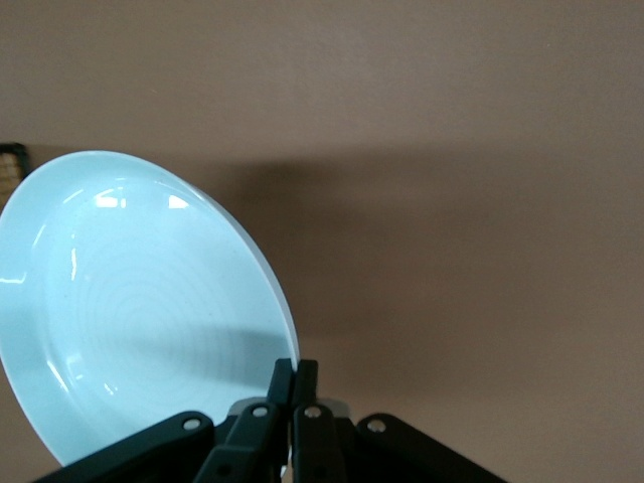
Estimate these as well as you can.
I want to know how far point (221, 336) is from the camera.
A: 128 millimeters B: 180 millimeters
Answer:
B: 180 millimeters
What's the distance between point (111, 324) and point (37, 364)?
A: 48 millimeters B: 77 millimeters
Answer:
A: 48 millimeters
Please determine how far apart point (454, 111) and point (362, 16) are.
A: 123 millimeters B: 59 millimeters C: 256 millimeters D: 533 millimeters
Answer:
A: 123 millimeters
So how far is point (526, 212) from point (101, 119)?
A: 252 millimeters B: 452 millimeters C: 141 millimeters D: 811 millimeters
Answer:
B: 452 millimeters
